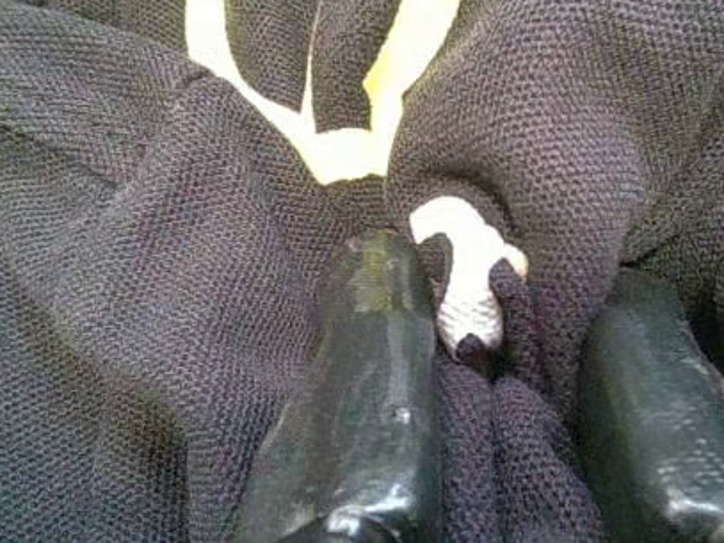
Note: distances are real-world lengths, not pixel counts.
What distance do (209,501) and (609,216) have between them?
5.3 cm

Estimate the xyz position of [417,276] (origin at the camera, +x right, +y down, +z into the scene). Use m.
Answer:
(0.006, 0.001, 0.082)

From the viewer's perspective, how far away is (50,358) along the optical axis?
0.10 m

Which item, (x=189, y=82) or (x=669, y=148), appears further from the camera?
(x=189, y=82)

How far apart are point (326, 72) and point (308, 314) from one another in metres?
0.04

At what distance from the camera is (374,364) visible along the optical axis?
68 mm

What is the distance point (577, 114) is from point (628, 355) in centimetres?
2.7

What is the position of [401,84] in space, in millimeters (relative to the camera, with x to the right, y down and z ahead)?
(5, -26, 98)

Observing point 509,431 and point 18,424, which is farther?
point 18,424

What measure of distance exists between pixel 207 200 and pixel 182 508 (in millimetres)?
40

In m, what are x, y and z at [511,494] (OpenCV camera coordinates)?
(0.014, 0.021, 0.070)

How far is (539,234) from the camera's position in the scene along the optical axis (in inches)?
3.06

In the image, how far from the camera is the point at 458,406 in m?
0.07

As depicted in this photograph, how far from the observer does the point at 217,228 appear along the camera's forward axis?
0.330ft

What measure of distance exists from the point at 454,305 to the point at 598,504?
0.03 m

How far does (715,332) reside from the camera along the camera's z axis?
85 millimetres

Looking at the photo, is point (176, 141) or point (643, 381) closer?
point (643, 381)

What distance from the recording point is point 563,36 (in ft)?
0.25

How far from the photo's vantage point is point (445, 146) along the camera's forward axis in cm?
8.4

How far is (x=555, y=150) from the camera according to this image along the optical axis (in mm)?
77
